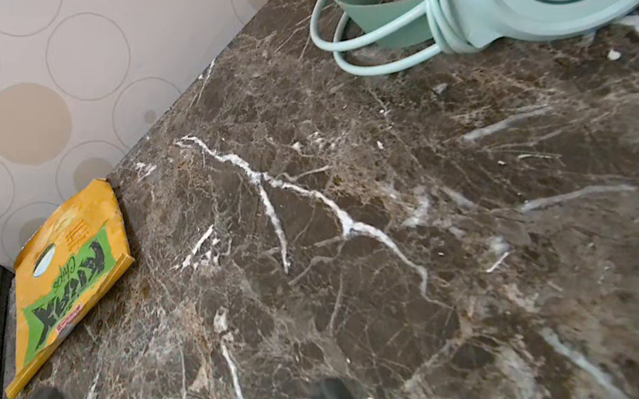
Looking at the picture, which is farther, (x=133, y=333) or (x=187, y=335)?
(x=133, y=333)

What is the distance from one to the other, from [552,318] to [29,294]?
447 mm

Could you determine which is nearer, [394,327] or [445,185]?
[394,327]

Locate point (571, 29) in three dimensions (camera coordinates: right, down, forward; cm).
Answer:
(12.4, -8.4, 27.6)

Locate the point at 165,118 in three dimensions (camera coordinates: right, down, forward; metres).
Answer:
(-0.181, -0.089, 0.519)

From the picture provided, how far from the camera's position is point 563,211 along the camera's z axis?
24.8 cm

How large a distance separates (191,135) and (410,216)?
0.26 meters

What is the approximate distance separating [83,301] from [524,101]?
356mm

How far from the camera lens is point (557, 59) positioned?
293 millimetres

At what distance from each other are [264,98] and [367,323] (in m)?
0.23

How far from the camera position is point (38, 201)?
55.6 centimetres

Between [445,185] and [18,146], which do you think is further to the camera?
[18,146]

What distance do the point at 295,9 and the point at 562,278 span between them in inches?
13.94

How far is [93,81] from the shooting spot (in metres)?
0.53

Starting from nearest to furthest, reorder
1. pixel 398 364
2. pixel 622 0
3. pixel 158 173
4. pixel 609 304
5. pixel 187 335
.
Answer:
pixel 609 304 → pixel 398 364 → pixel 622 0 → pixel 187 335 → pixel 158 173

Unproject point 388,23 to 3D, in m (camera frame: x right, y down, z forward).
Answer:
(0.041, -0.106, 0.310)

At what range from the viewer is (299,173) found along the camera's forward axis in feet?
1.14

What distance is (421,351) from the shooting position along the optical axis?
0.801 feet

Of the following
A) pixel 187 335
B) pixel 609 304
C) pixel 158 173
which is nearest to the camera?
pixel 609 304

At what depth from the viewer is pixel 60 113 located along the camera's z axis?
0.52 m

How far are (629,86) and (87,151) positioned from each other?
53.6 centimetres

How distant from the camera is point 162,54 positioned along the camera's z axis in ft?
1.83

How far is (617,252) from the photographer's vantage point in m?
0.23
